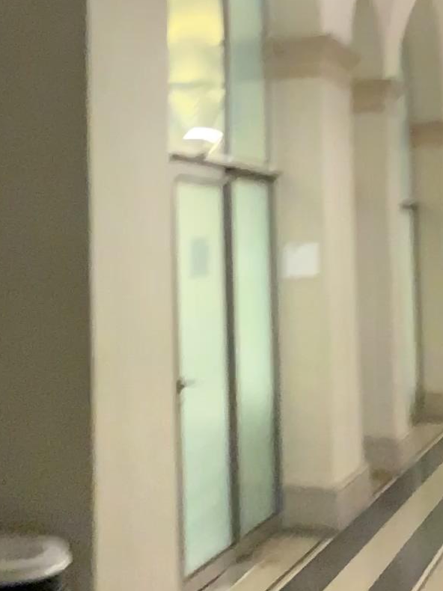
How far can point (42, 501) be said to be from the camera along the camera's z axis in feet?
13.8

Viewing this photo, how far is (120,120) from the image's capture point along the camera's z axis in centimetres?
445

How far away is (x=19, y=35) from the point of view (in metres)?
4.17

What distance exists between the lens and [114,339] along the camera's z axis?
14.4 ft

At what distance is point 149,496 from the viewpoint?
4.84m

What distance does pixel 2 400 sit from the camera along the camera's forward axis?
4.20m

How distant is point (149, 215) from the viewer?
184 inches

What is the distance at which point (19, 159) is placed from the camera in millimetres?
4168
